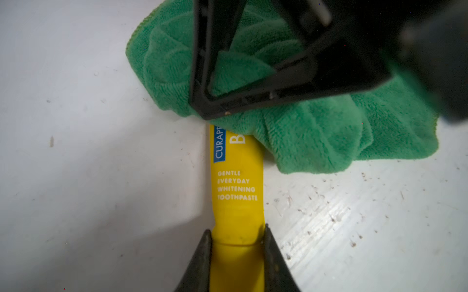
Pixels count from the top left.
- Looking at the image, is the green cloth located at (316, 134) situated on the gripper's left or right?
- Right.
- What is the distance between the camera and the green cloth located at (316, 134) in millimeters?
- Approximately 77 mm.
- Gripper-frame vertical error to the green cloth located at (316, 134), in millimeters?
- Up by 57 mm.
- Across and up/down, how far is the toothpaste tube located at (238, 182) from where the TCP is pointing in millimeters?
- Right by 3 mm and up by 28 mm.
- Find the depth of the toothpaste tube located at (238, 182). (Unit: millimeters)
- Approximately 92 mm.
